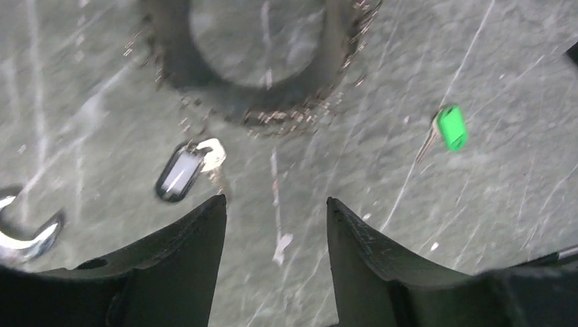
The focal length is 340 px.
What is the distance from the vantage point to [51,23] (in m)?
0.180

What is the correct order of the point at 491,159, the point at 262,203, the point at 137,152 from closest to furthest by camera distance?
1. the point at 137,152
2. the point at 262,203
3. the point at 491,159

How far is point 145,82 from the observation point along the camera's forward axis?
207 mm

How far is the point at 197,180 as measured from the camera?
0.244 meters

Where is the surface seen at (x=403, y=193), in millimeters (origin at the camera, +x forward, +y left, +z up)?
(314, -107, -28)

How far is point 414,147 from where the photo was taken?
11.64 inches

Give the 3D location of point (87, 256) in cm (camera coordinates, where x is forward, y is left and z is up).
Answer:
(24.2, 14.6, -6.7)

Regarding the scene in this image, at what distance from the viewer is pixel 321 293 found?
0.337 meters

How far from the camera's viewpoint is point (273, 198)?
0.272m

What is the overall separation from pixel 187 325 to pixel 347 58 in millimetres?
203

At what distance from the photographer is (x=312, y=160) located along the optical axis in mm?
268

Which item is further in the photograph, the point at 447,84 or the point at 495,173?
the point at 495,173

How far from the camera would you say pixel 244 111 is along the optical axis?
0.234 m

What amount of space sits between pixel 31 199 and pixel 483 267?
461 mm

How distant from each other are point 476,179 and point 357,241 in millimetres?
300

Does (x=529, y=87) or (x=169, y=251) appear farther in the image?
(x=529, y=87)

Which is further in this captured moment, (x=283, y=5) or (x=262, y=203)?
(x=262, y=203)

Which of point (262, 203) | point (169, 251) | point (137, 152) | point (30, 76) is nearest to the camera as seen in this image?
point (169, 251)

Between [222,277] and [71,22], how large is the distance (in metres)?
0.214

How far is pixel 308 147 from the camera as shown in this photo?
263 millimetres

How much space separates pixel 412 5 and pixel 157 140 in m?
0.202

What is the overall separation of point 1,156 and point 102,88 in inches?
2.85

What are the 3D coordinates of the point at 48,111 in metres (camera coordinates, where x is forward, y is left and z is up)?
(0.197, 0.142, 0.030)
